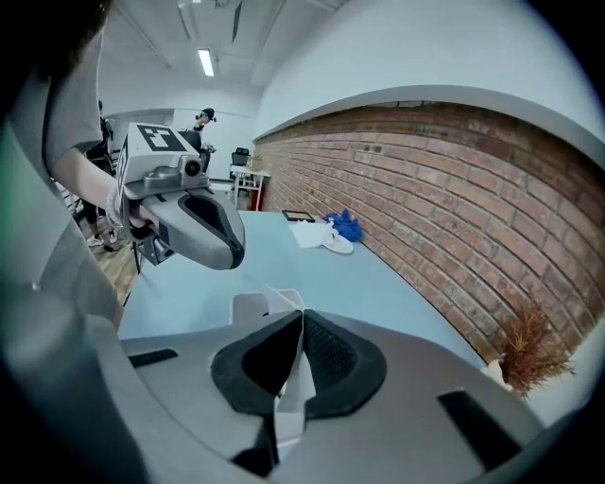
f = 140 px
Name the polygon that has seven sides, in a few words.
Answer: A heptagon
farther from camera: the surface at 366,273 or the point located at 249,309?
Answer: The surface at 366,273
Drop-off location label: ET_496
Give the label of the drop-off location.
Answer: ET_496
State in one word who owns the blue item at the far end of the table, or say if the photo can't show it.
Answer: Unknown
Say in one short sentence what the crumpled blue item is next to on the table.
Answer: The crumpled blue item is next to a white item on the table.
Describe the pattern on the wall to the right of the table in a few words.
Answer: Rows of reddish-brown bricks
